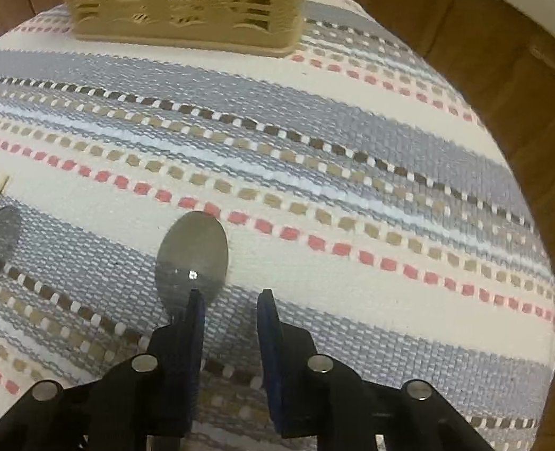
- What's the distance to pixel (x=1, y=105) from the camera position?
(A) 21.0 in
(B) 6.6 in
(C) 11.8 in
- (B) 6.6 in
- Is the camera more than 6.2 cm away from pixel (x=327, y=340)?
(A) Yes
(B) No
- (A) Yes
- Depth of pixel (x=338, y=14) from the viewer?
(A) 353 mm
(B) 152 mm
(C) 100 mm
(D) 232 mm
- (D) 232 mm
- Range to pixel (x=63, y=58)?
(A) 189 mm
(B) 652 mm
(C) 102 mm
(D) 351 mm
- (A) 189 mm
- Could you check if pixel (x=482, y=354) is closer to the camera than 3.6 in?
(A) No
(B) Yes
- (A) No
